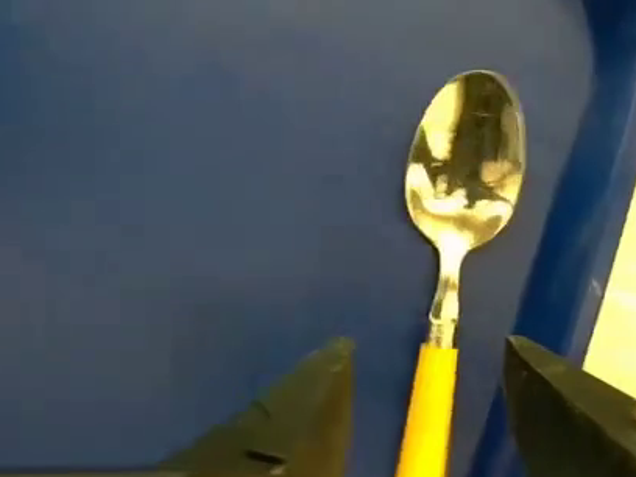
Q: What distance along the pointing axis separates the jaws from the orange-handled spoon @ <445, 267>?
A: ~9.5 cm
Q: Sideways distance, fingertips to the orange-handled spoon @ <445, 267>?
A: right: 1.1 cm
